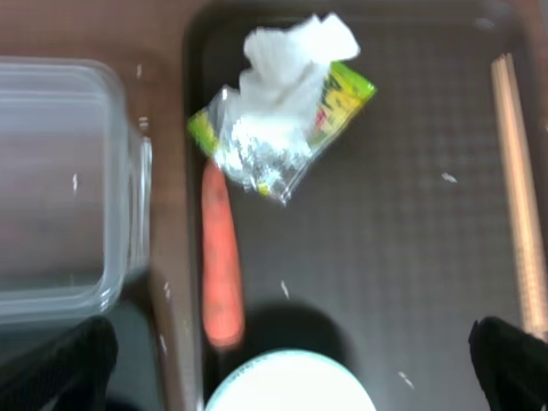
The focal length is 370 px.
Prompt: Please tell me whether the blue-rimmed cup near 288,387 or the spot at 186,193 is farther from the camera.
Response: the spot at 186,193

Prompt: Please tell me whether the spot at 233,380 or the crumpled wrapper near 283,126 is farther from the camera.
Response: the crumpled wrapper near 283,126

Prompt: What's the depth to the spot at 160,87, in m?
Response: 0.306 metres

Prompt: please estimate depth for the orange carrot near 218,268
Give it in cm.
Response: 26.9 centimetres

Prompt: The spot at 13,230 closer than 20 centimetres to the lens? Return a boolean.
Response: false

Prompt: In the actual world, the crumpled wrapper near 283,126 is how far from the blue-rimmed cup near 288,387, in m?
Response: 0.187 metres

